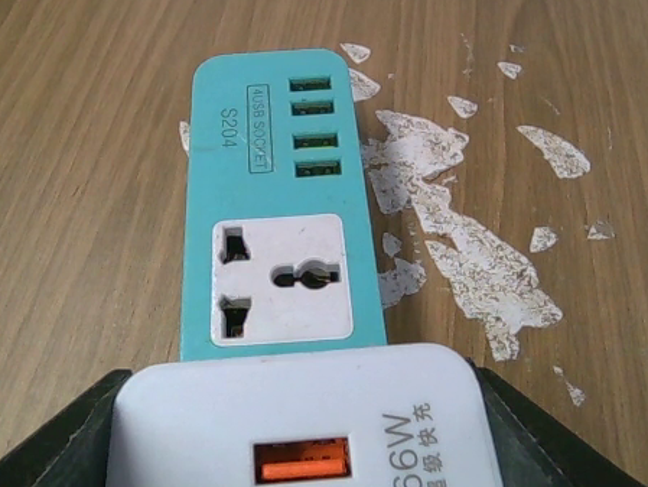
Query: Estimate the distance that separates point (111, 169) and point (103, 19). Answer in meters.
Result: Straight line: 0.078 m.
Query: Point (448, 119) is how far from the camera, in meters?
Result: Somewhere near 0.202 m.
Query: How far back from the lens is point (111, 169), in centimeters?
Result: Roughly 19.1 cm from the viewpoint.
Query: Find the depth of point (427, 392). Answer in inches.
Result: I'd estimate 3.1 in.
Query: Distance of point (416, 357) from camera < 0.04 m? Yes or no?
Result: No.
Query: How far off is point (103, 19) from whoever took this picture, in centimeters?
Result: About 22.6 cm.
